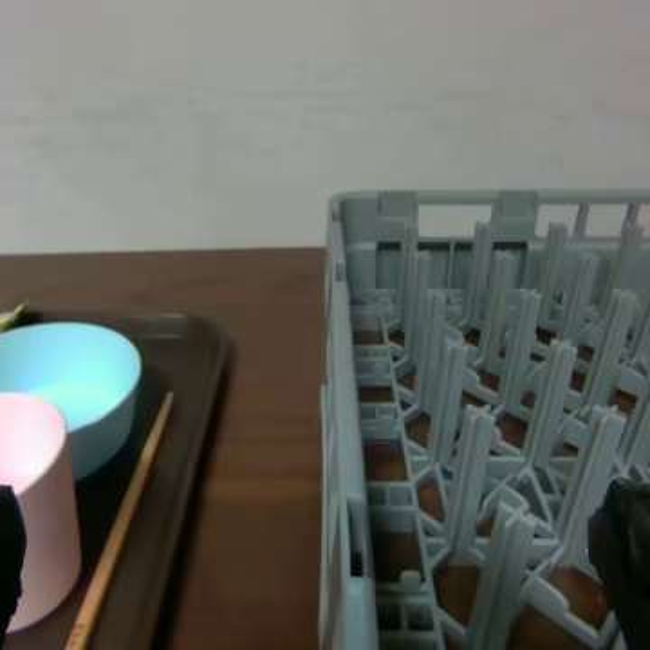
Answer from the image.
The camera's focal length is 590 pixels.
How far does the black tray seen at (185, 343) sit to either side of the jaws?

left: 9.0 cm

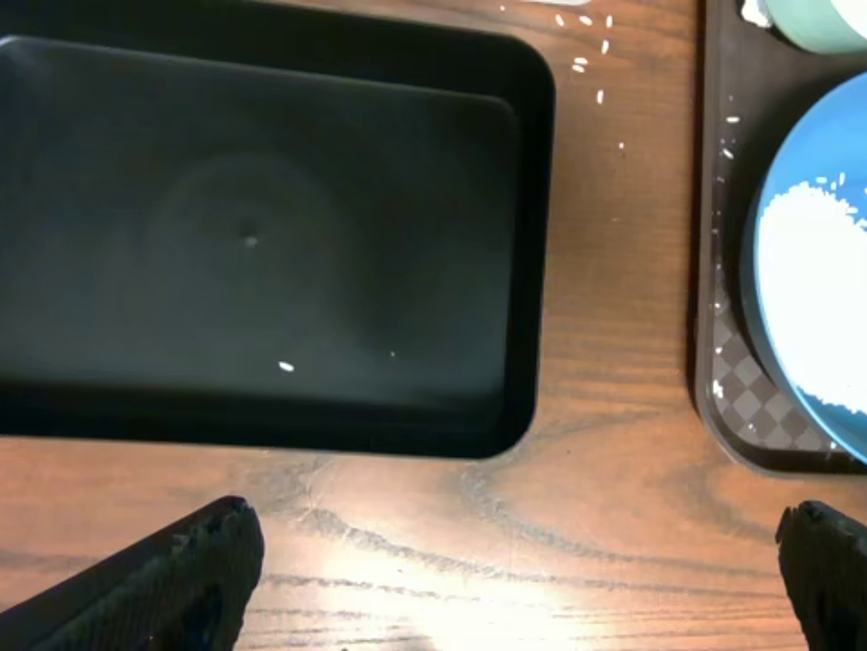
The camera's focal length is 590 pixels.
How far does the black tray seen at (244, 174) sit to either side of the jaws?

left: 12.7 cm

